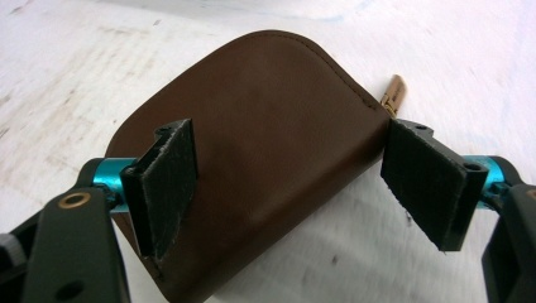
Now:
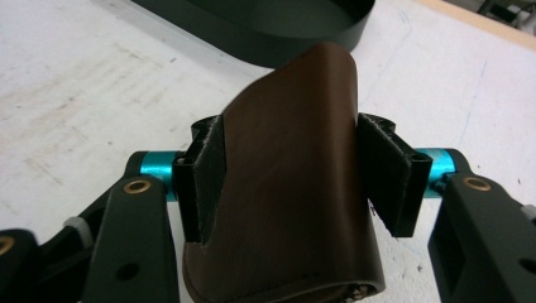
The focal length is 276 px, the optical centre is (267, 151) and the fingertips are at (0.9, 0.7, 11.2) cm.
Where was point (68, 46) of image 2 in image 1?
[60, 44]
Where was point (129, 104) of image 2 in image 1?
[124, 78]
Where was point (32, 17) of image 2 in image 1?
[25, 30]
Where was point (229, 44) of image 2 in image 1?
out of view
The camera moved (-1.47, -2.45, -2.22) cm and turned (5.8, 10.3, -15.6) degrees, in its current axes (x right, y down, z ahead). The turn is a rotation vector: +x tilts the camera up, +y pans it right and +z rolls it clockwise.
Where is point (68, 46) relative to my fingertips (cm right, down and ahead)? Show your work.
In image 1: (60, 44)
Lens distortion: small
Without the rotation = (60, 44) rotated by (-5.8, -10.3, 15.6) degrees = (23, -3)
Shift in y = -3 − 46 = -49 px
Pixels from centre = -3 − 151 = -154 px
Depth = (focal length × move down − pixels from centre × move ahead) ÷ shift = (276 × (-2.45) − (-154) × (-2.22)) ÷ (-49) = (-676.2 − 341.88) ÷ (-49) = -1018.08 ÷ (-49) = 20.8 cm
Right of the camera ≈ -15.2 cm
Down from the camera ≈ -8.0 cm
Offset = (right, down, depth) − fingertips = (-15.2, -8.0, 20.8) − (0.9, 0.7, 11.2) = (-16.1, -8.7, 9.6) cm
If I closed now, would that point be between the fingertips? no
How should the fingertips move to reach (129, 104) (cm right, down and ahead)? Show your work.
In image 1: (124, 78)
Lens distortion: small
Without the rotation = (124, 78) rotated by (-5.8, -10.3, 15.6) degrees = (85, 55)
Shift in y = 55 − 104 = -49 px
Pixels from centre = 55 − 151 = -96 px
Depth = (focal length × move down − pixels from centre × move ahead) ÷ shift = (276 × (-2.45) − (-96) × (-2.22)) ÷ (-49) = (-676.2 − 213.12) ÷ (-49) = -889.32 ÷ (-49) = 18.1 cm
Right of the camera = (x − centre x) × depth ÷ focal length = (129 − 267) × 18.1 ÷ 276 = -9.1 cm
Down from the camera = (y − centre y) × depth ÷ focal length = (104 − 151) × 18.1 ÷ 276 = -3.1 cm
Offset = (right, down, depth) − fingertips = (-9.1, -3.1, 18.1) − (0.9, 0.7, 11.2) = (-10.0, -3.8, 6.9) cm
If I closed now, would that point be between the fingertips? no
